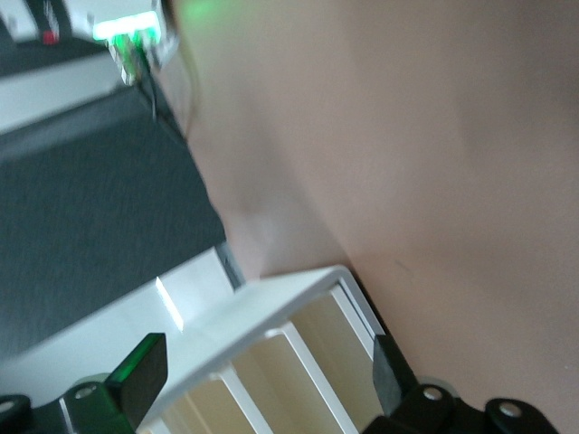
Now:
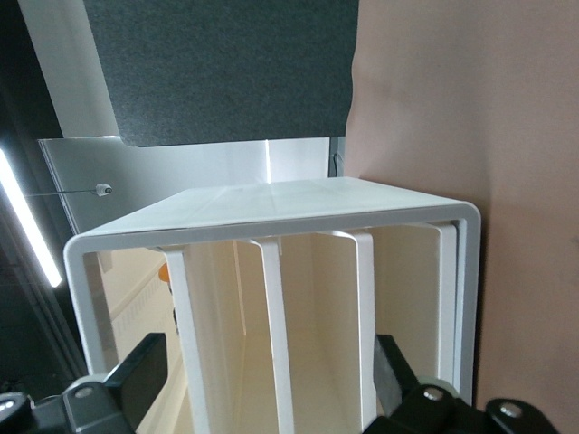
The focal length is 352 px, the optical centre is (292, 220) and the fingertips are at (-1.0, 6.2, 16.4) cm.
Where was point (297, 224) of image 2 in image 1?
[237, 344]
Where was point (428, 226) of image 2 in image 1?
[324, 294]
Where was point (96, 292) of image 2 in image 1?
out of view
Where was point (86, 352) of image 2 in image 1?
out of view
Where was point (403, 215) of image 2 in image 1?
[305, 295]
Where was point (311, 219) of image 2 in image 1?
[247, 333]
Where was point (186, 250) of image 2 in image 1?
[163, 416]
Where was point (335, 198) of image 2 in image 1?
[252, 307]
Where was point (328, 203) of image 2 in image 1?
[251, 314]
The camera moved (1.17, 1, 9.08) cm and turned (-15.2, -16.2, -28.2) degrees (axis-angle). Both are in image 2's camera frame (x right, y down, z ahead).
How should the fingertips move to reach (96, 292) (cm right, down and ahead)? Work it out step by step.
In image 1: out of view, so can't triangulate
Depth ≈ 24.8 cm
Right of the camera ≈ -14.0 cm
Down from the camera ≈ 5.1 cm
Offset = (right, down, depth) - fingertips = (-14.0, 5.1, 24.8) - (-1.0, 6.2, 16.4) = (-13.0, -1.1, 8.4) cm
Is that point where the fingertips would close? no
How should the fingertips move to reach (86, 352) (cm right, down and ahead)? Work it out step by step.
In image 1: out of view, so can't triangulate
Depth ≈ 24.8 cm
Right of the camera ≈ -14.7 cm
Down from the camera ≈ 9.4 cm
Offset = (right, down, depth) - fingertips = (-14.7, 9.4, 24.8) - (-1.0, 6.2, 16.4) = (-13.7, 3.2, 8.4) cm
Is that point where the fingertips would close? no
